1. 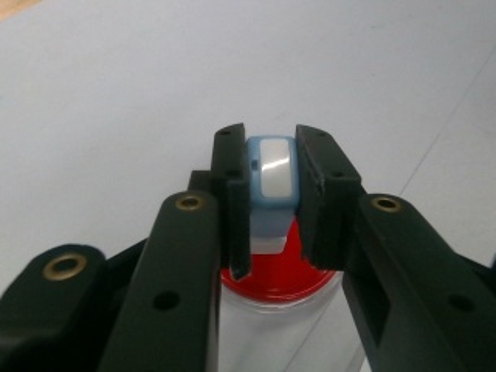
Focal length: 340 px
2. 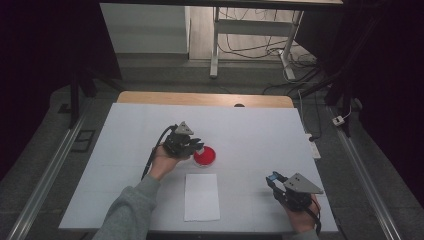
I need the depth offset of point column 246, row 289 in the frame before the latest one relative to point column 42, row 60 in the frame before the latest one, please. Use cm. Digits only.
-7.6

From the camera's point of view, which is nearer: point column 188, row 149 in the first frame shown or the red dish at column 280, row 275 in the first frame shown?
red dish at column 280, row 275 in the first frame shown

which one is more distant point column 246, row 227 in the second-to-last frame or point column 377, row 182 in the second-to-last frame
point column 377, row 182 in the second-to-last frame

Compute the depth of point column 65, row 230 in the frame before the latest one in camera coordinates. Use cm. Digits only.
16.9

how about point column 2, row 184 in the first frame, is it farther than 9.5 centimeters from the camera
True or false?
true

